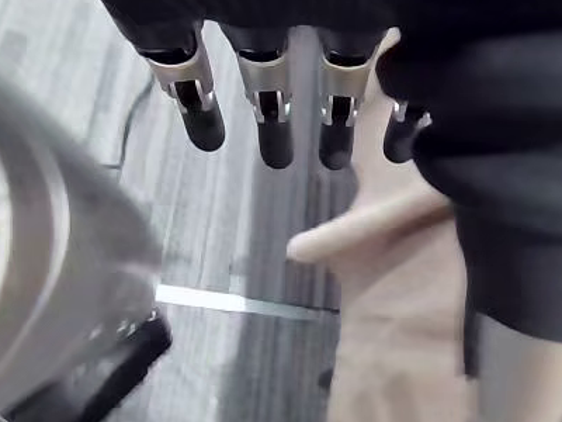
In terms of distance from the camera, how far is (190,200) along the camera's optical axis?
0.716m

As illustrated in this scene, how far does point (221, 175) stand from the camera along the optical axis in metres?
0.738

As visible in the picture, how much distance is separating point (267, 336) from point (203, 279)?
0.453 feet

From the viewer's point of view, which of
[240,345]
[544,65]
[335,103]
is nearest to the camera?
[544,65]

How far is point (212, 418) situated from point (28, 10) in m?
0.686

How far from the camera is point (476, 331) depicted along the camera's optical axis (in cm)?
7.7

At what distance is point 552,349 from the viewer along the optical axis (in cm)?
6.3

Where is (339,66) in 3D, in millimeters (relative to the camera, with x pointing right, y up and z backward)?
(20, 49, -145)

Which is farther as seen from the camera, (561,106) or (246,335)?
(246,335)

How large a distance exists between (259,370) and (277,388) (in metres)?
0.042

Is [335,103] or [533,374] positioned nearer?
[533,374]

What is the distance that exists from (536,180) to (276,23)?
60 millimetres

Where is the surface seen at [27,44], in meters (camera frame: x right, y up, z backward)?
(-0.380, 0.254, -0.732)

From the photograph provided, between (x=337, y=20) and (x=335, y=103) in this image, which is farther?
(x=335, y=103)

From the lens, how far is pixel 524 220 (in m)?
0.057

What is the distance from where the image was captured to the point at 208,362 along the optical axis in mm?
664

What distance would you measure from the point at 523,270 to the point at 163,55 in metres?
0.108

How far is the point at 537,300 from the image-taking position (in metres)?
0.061

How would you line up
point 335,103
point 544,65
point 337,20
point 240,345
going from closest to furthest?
point 544,65, point 337,20, point 335,103, point 240,345

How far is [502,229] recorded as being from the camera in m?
0.060

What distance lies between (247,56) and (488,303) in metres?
0.110

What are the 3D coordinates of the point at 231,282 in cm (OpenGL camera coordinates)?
(-7.6, -11.4, -70.0)

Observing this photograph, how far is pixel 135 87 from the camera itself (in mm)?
744
